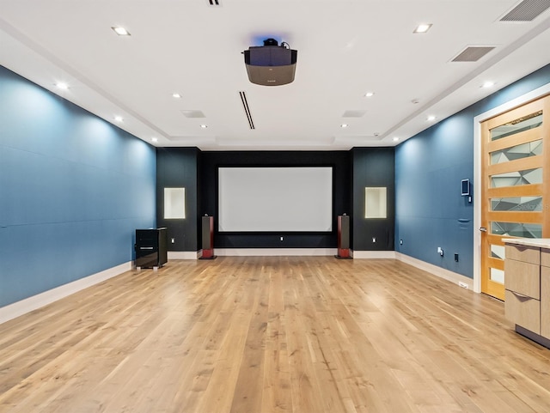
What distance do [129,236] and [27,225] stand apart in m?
2.80

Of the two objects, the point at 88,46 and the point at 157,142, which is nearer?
the point at 88,46

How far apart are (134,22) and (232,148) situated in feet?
18.5

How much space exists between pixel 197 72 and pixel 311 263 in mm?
5134

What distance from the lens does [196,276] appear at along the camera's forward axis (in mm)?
6020

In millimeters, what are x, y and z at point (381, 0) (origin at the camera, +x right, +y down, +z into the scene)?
(887, -1709, 2611)

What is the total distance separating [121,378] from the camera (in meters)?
2.32

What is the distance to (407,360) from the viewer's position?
2.58 m

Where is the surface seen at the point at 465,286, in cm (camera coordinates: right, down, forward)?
(303, 127, 502)

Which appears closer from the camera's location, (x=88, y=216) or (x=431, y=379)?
(x=431, y=379)

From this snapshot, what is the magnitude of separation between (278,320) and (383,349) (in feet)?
3.93

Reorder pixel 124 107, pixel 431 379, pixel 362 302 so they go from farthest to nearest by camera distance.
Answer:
pixel 124 107 > pixel 362 302 > pixel 431 379

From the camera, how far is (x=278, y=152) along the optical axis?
9.01m

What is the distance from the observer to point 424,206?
661 cm

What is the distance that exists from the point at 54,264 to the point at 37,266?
1.11 feet

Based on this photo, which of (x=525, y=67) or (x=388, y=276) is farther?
(x=388, y=276)

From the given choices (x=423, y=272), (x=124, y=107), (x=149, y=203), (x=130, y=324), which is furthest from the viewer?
(x=149, y=203)

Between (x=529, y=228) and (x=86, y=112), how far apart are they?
21.9ft

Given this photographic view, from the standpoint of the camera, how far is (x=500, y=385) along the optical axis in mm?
2211

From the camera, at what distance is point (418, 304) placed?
417 centimetres

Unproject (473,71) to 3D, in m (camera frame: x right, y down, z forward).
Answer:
(2.50, -1.69, 3.96)

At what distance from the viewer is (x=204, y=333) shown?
10.4 ft

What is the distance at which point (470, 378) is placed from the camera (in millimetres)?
2303
